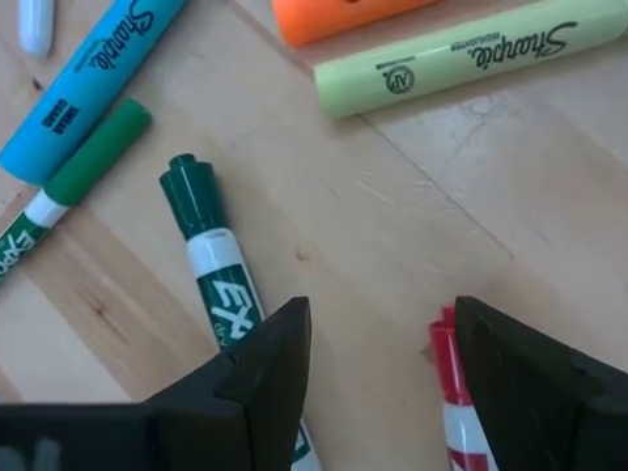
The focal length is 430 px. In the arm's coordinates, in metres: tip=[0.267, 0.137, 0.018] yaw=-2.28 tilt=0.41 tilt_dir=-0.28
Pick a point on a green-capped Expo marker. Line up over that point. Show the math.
Green-capped Expo marker: at (187, 182)
Where the gripper would land: (390, 294)
Offset right in the picture ≈ -0.065 m
Offset up in the picture ≈ 0.037 m
Picture right, in the arm's axes = (cos(yaw), sin(yaw)) = (cos(-2.28), sin(-2.28)) = (-0.651, -0.759)
Picture up, in the arm's axes = (-sin(yaw), cos(yaw)) = (0.759, -0.651)
Move = offset right × picture right + offset up × picture up = -0.065 × (-0.651, -0.759) + 0.037 × (0.759, -0.651) = (0.070, 0.025) m
New position = tip + move = (0.267, 0.137) + (0.070, 0.025) = (0.337, 0.162) m
Length of the move = √(0.070² + 0.025²) = 0.074 m
Lined up before the move (within 0.02 m)? 0.074 ≥ 0.02, so no
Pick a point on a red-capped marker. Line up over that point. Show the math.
Red-capped marker: at (469, 450)
Where the gripper would land: (390, 294)
Offset right in the picture ≈ 0.023 m
Offset up in the picture ≈ -0.042 m
Picture right, in the arm's axes = (cos(yaw), sin(yaw)) = (cos(-2.28), sin(-2.28)) = (-0.651, -0.759)
Picture up, in the arm's axes = (-sin(yaw), cos(yaw)) = (0.759, -0.651)
Move = offset right × picture right + offset up × picture up = 0.023 × (-0.651, -0.759) + (-0.042) × (0.759, -0.651) = (-0.047, 0.010) m
New position = tip + move = (0.267, 0.137) + (-0.047, 0.010) = (0.220, 0.147) m
Length of the move = √((-0.047)² + 0.010²) = 0.048 m
Lined up before the move (within 0.02 m)? 0.048 ≥ 0.02, so no
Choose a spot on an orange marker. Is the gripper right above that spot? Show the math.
Orange marker: at (312, 20)
Where the gripper would land: (390, 294)
Offset right in the picture ≈ -0.024 m
Offset up in the picture ≈ 0.088 m
Picture right, in the arm's axes = (cos(yaw), sin(yaw)) = (cos(-2.28), sin(-2.28)) = (-0.651, -0.759)
Picture up, in the arm's axes = (-sin(yaw), cos(yaw)) = (0.759, -0.651)
Move = offset right × picture right + offset up × picture up = -0.024 × (-0.651, -0.759) + 0.088 × (0.759, -0.651) = (0.082, -0.039) m
New position = tip + move = (0.267, 0.137) + (0.082, -0.039) = (0.349, 0.098) m
Length of the move = √(0.082² + (-0.039)²) = 0.091 m
Lined up (within 0.02 m)? 0.091 ≥ 0.02, so no
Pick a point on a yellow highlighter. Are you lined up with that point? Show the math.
Yellow highlighter: at (530, 34)
Where the gripper would land: (390, 294)
Offset right in the picture ≈ 0.041 m
Offset up in the picture ≈ 0.077 m
Picture right, in the arm's axes = (cos(yaw), sin(yaw)) = (cos(-2.28), sin(-2.28)) = (-0.651, -0.759)
Picture up, in the arm's axes = (-sin(yaw), cos(yaw)) = (0.759, -0.651)
Move = offset right × picture right + offset up × picture up = 0.041 × (-0.651, -0.759) + 0.077 × (0.759, -0.651) = (0.032, -0.081) m
New position = tip + move = (0.267, 0.137) + (0.032, -0.081) = (0.299, 0.056) m
Length of the move = √(0.032² + (-0.081)²) = 0.087 m
Lined up (within 0.02 m)? 0.087 ≥ 0.02, so no
